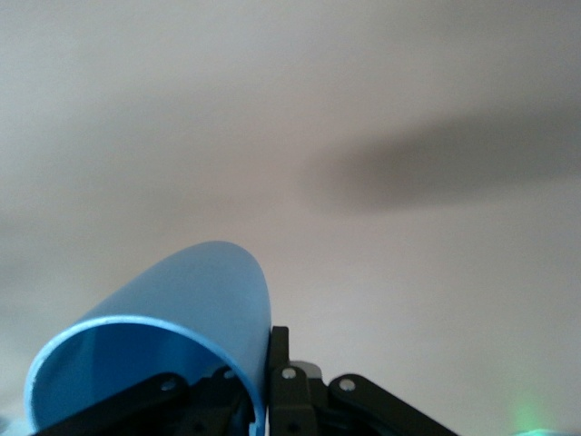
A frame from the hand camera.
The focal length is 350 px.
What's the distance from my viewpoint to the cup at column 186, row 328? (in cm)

approximately 10.1 centimetres

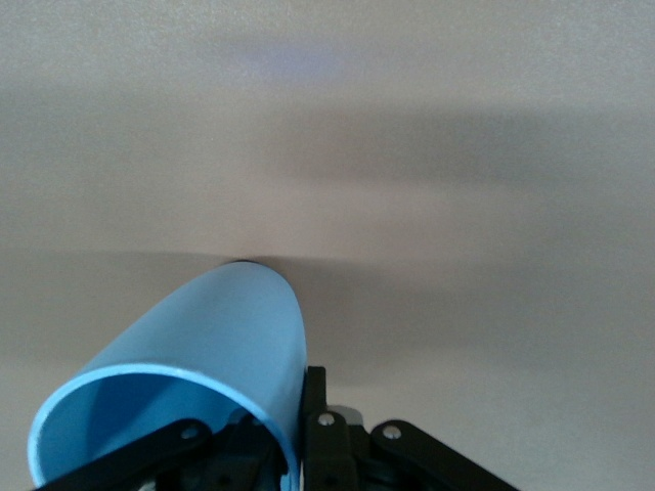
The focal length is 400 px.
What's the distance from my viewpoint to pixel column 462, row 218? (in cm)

approximately 19.3 centimetres

